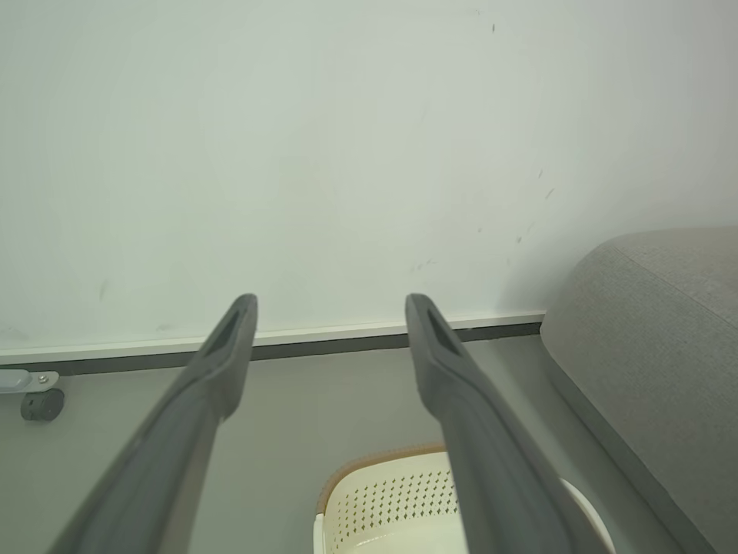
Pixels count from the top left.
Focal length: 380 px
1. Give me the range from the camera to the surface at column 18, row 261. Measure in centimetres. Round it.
54 centimetres
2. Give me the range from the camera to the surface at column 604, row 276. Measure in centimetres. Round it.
61 centimetres
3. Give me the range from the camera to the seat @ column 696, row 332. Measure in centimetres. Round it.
49 centimetres
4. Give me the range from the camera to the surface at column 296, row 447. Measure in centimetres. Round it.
61 centimetres
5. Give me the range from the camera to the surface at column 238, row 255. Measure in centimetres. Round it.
63 centimetres
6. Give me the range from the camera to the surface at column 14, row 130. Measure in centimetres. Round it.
45 centimetres
